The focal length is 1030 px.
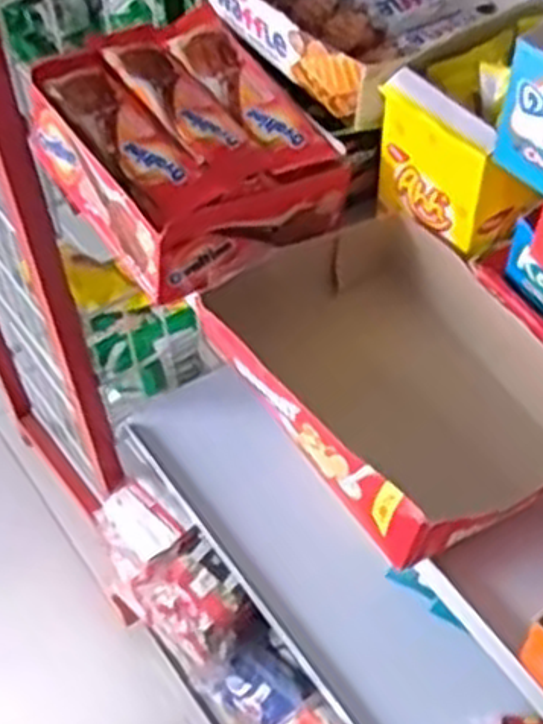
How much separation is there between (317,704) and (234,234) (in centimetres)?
64.4

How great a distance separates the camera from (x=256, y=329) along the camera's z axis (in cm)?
64.7

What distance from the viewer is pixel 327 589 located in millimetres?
1195

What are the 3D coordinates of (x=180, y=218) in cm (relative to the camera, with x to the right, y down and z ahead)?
(-5.4, -8.7, 64.0)

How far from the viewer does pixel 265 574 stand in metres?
1.212

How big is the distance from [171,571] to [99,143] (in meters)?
0.629

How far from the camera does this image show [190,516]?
1218 millimetres

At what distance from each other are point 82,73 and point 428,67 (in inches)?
9.13

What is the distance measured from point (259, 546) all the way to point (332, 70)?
2.220 ft

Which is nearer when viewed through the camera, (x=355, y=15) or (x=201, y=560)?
(x=355, y=15)

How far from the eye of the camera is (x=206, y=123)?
0.675 m

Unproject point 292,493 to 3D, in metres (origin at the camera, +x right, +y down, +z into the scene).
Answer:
(0.025, 0.151, 1.188)

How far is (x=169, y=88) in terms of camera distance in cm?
69.4

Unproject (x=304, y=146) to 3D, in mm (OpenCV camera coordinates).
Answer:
(22, -139, 672)

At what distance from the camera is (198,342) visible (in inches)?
45.98

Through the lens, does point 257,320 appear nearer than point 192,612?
Yes

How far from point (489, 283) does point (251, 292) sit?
14.8cm

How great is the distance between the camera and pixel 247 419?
1.176 metres

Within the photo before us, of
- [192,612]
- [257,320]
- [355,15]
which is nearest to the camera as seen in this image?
[257,320]

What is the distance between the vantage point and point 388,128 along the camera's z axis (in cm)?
66.0

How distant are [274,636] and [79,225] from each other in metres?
0.534

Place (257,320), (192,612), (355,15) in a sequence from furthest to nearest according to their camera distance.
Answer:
1. (192,612)
2. (355,15)
3. (257,320)
